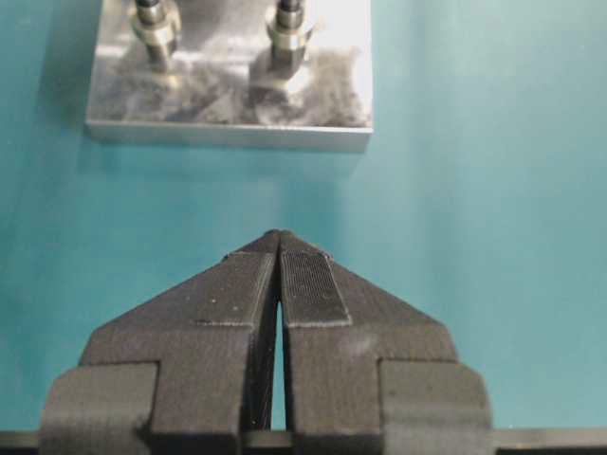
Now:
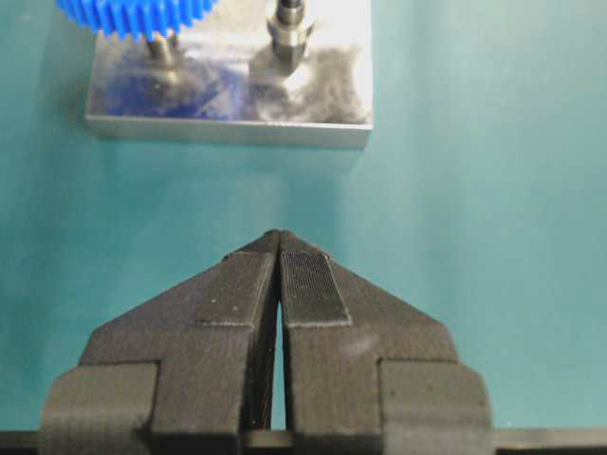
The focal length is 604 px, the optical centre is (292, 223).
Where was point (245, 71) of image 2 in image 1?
[244, 75]
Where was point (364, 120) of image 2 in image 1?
[364, 124]
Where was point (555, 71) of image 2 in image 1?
[554, 72]
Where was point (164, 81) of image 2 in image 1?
[164, 86]
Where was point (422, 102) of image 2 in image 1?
[422, 104]
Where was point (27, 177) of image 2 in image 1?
[28, 182]
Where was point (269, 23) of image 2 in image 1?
[269, 27]
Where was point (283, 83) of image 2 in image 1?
[283, 87]
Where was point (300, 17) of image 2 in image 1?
[299, 21]
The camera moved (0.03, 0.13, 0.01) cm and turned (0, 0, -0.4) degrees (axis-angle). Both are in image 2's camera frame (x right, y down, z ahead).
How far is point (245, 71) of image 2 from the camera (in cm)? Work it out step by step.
Match in image 1: (244, 75)
Lens distortion: small
Corrected for the turn = (244, 75) rotated by (0, 0, 0.4) degrees = (245, 75)
Parallax in y = 75 - 71 = 4 px, too small to triangulate
Depth ≈ 28.8 cm
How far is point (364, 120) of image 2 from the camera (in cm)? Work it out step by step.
Match in image 1: (364, 124)
Lens distortion: small
Corrected for the turn = (364, 124) rotated by (0, 0, 0.4) degrees = (365, 125)
Parallax in y = 125 - 120 = 5 px, too small to triangulate
Depth ≈ 28.1 cm
